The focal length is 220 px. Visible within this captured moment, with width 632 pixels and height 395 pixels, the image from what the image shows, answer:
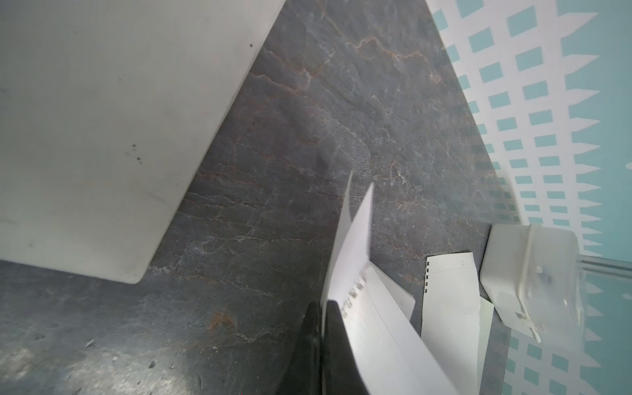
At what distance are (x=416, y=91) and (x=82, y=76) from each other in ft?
1.106

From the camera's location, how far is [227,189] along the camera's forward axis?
0.162 meters

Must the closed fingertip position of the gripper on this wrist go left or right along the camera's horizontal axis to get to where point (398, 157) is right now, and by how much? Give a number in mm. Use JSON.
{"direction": "right", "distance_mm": 103}

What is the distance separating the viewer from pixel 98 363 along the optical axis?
12.2 centimetres

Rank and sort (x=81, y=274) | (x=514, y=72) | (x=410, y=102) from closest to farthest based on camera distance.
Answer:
(x=81, y=274) → (x=410, y=102) → (x=514, y=72)

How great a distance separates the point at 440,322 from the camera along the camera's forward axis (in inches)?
14.09

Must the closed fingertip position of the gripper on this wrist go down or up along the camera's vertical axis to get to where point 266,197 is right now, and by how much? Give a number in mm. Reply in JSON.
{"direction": "up", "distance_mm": 46}

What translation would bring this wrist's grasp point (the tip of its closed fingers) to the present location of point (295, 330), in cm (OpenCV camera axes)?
(-2.1, 6.5, 10.2)

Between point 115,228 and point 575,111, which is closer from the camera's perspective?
point 115,228

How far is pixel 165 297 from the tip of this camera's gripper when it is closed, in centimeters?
10.8

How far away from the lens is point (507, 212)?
22.95 inches

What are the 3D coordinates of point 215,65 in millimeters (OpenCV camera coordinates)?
(-70, -80, 149)

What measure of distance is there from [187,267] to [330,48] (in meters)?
0.218

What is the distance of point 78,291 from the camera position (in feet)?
0.386

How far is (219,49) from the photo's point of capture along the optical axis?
0.493 ft

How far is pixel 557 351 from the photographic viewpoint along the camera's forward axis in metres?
0.601

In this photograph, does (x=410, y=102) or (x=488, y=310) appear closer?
(x=410, y=102)

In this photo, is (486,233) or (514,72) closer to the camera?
(514,72)

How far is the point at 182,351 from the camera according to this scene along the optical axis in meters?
0.145

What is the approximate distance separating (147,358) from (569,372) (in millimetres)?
932

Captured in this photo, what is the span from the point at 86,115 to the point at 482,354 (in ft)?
2.309

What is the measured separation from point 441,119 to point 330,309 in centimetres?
36.7

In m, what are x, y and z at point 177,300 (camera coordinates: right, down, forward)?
(-0.092, 0.066, 0.144)

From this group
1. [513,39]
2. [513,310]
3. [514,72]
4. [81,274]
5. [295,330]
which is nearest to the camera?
[81,274]

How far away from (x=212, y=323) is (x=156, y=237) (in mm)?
70

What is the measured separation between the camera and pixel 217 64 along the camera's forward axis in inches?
5.88

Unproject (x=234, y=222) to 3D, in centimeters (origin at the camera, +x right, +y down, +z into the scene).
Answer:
(-6.3, 2.2, 16.5)
